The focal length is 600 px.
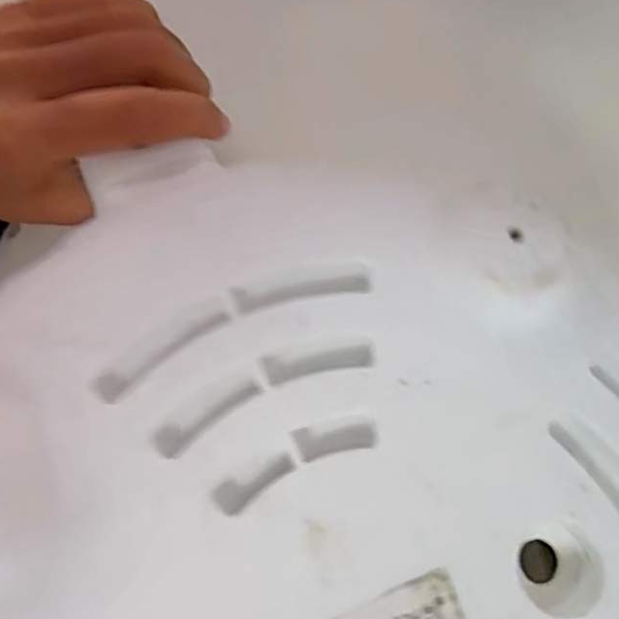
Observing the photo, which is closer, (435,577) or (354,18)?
(435,577)

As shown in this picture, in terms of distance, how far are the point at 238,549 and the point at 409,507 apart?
29 millimetres

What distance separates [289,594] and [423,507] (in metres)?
0.026

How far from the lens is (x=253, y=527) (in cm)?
10.1

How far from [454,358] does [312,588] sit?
0.045 m

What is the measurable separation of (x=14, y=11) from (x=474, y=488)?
199 millimetres

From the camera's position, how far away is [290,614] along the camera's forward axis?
98 millimetres

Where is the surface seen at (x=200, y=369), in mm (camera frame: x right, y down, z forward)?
(-19, 10, 106)

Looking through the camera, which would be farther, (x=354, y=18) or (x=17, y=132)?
(x=354, y=18)

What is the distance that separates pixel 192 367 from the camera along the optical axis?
0.347 feet

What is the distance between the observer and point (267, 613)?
0.098m

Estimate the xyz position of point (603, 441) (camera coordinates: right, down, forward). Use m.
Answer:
(0.052, 0.023, 0.111)

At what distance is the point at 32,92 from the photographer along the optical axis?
17.3 centimetres

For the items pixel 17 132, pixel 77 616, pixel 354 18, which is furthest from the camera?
pixel 354 18

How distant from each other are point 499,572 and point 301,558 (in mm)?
32

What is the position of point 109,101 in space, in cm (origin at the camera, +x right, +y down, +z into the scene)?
(-5.9, -6.2, 17.0)

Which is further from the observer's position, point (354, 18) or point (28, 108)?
point (354, 18)

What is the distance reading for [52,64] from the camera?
6.93 inches

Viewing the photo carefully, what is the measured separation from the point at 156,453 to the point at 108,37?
0.461 feet

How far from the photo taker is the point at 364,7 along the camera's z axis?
328 mm

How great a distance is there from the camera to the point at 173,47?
191 mm

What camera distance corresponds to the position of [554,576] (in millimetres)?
112

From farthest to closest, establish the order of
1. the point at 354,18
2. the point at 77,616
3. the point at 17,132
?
the point at 354,18 → the point at 17,132 → the point at 77,616
